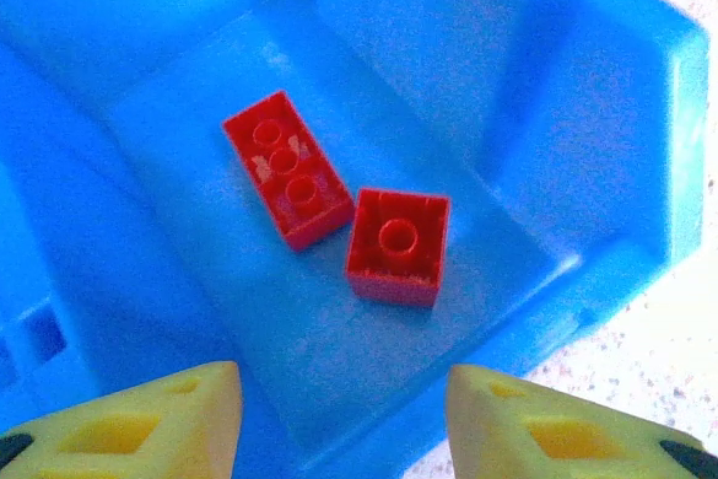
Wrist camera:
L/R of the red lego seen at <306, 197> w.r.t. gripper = Left.
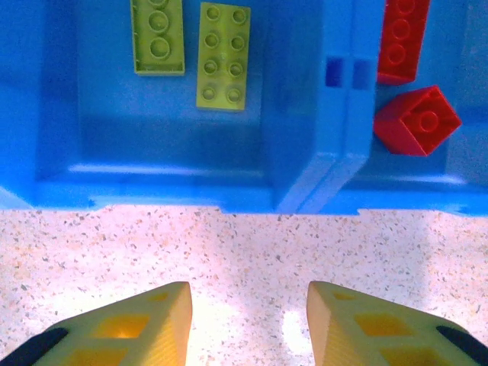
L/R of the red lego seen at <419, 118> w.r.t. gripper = Right.
